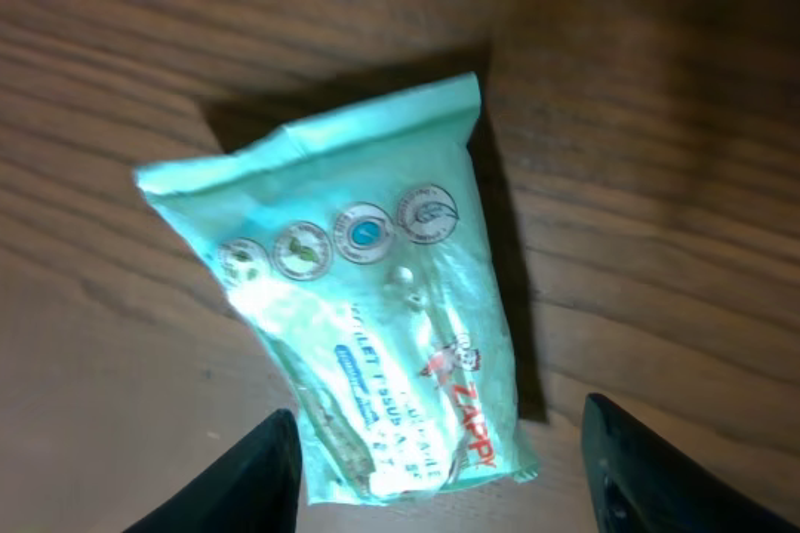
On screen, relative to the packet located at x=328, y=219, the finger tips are lower.
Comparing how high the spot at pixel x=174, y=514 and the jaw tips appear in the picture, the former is lower.
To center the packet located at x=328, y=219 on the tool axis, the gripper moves 2 cm left and 3 cm up.
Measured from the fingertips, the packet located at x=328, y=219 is 5 cm away.
